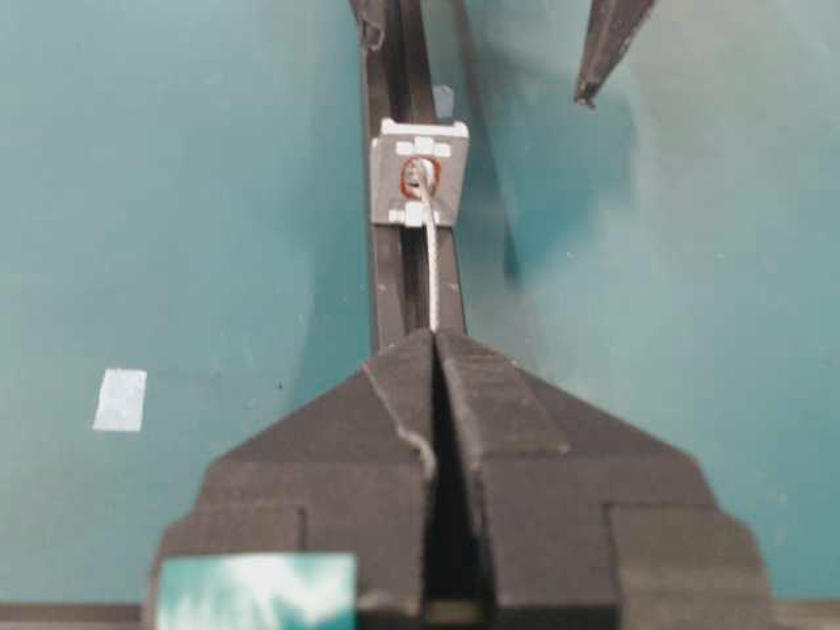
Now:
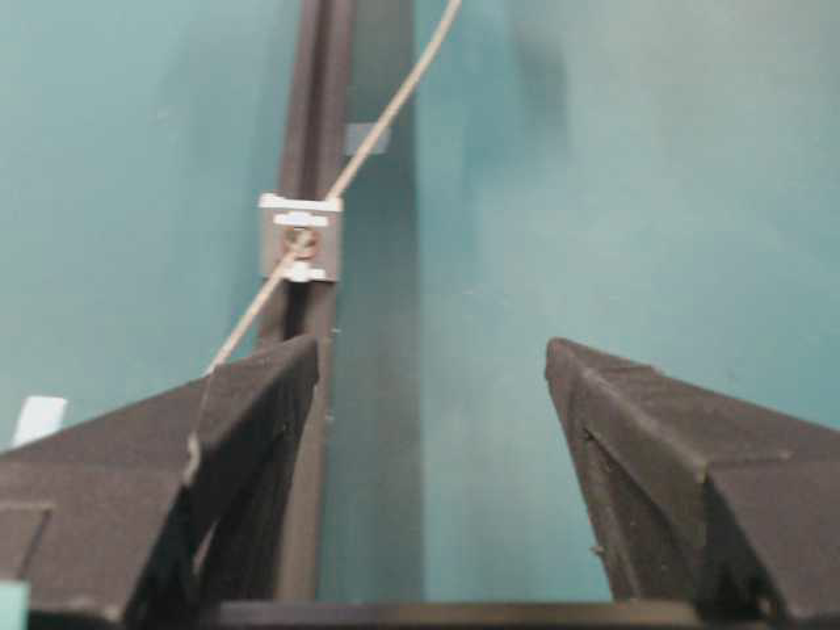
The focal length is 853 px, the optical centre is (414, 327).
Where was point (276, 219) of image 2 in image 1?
[397, 148]
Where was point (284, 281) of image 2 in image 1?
[397, 227]
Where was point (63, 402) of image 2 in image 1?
[144, 375]
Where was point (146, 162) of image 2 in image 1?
[207, 128]
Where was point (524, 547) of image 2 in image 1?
hidden
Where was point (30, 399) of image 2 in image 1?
[108, 374]
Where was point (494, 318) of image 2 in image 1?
[601, 278]
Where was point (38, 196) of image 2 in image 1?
[94, 163]
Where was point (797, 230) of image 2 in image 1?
out of view
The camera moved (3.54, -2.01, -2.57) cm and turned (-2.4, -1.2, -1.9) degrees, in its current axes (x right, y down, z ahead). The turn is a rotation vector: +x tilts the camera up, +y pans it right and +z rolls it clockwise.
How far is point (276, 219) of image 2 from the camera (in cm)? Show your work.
Same point in image 1: (397, 148)
Lens distortion: small
Corrected for the turn = (397, 148) rotated by (2.4, 1.2, 1.9) degrees = (421, 110)
Parallax in x = 421 - 276 = 145 px
Pixels from centre = 421 - 414 = 7 px
Depth = (focal length × move right - pixels from centre × move ahead) / parallax = (853 × 3.54 - 7 × (-2.57)) / 145 = (3019.62 - (-17.99)) / 145 = 3037.61 / 145 = 20.9 cm
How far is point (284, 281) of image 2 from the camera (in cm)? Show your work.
Same point in image 1: (397, 227)
Lens distortion: small
Corrected for the turn = (397, 227) rotated by (2.4, 1.2, 1.9) degrees = (419, 190)
Parallax in x = 419 - 284 = 135 px
Pixels from centre = 419 - 414 = 5 px
Depth = (focal length × move right - pixels from centre × move ahead) / parallax = (853 × 3.54 - 5 × (-2.57)) / 135 = (3019.62 - (-12.85)) / 135 = 3032.47 / 135 = 22.5 cm
